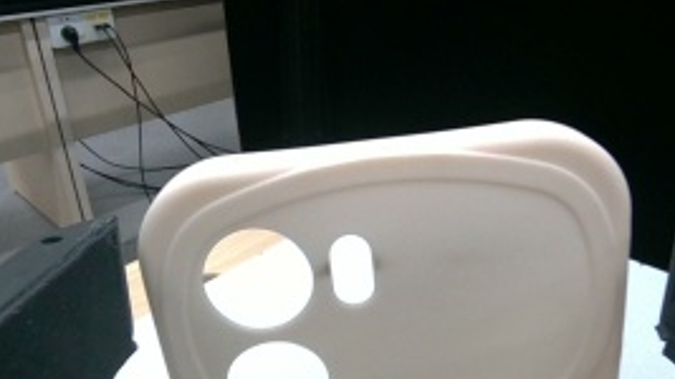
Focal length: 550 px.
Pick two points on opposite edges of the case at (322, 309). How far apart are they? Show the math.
Real span: about 8.0 cm
Opposite edges: (152, 309), (623, 309)
Span in the image = 623 - 152 = 471 px
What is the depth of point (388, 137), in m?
1.358
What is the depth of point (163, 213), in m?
0.079
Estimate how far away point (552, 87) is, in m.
1.007
